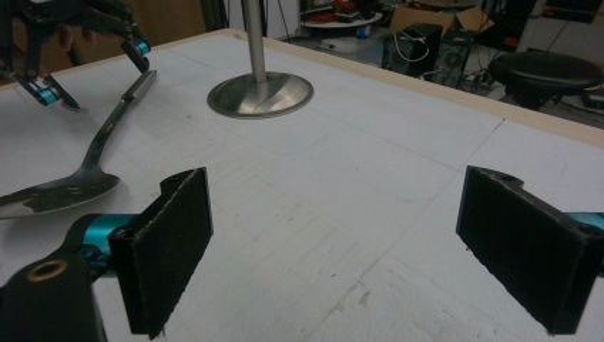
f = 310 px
### Is it pixel [362, 241] or pixel [510, 234] that's farther from the camera?
1: pixel [362, 241]
2: pixel [510, 234]
1

### Next, the distance between pixel [171, 280] and pixel [510, 234].
1: 1.6 in
2: 3.4 in
2

### How far off is pixel [459, 86] from pixel [362, 241]?
1: 67.5 in
2: 31.1 in
3: 14.4 in
1

### Can you tell me which is farther away, pixel [459, 86] or pixel [252, 171]?
1: pixel [252, 171]
2: pixel [459, 86]
2

### Find the real distance, not the image one, between pixel [252, 171] and pixel [559, 221].
1: 10.0 in
2: 17.7 in
1

### does pixel [171, 280] sit closer to the lens than pixel [460, 69] does
1: Yes
2: No
1

### How far back from the lens is pixel [559, 221]?
1: 0.6 in
2: 2.6 in
3: 1.3 in
2

